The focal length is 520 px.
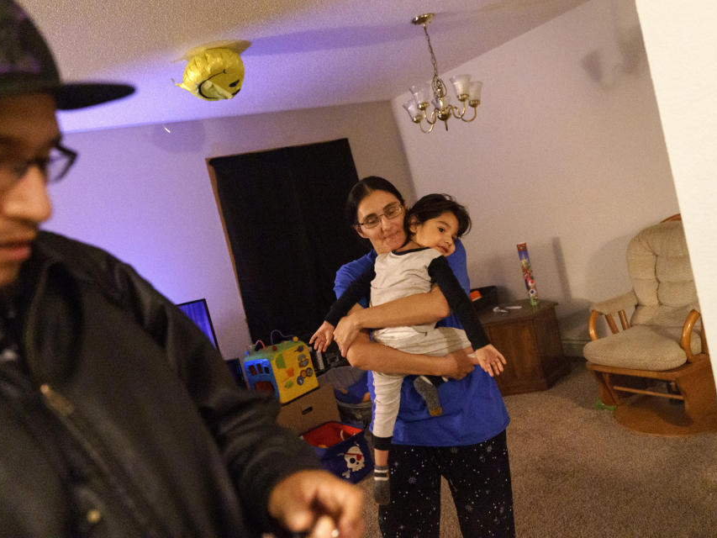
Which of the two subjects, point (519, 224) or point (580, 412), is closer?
point (580, 412)

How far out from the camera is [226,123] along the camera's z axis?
434 centimetres

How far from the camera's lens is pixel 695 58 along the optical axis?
0.87 meters

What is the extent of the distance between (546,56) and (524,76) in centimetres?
23

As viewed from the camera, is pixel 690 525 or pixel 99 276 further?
pixel 690 525

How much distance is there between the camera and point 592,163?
4007 millimetres

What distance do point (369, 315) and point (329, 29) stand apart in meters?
2.12

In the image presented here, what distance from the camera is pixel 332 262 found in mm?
4722

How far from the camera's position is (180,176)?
4088 mm

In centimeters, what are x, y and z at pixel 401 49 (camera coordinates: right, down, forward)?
(31, -158, 376)

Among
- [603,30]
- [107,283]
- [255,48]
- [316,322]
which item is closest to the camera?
[107,283]

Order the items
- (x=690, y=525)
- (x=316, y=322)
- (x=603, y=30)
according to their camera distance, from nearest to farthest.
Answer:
(x=690, y=525) → (x=603, y=30) → (x=316, y=322)

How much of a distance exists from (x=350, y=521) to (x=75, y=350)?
0.40 m

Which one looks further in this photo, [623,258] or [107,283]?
[623,258]

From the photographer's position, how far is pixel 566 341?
447 cm

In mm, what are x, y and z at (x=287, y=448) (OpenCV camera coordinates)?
(-100, 253, 732)

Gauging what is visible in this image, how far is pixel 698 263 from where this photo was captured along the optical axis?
0.95 m

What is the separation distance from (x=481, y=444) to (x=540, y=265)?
3.32 metres

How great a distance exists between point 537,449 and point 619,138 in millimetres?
2277

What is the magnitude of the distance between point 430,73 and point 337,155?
43.3 inches

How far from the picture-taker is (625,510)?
7.86 feet

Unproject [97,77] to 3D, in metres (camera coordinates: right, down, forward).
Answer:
(-1.47, -1.07, 2.88)

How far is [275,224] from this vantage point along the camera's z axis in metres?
4.47
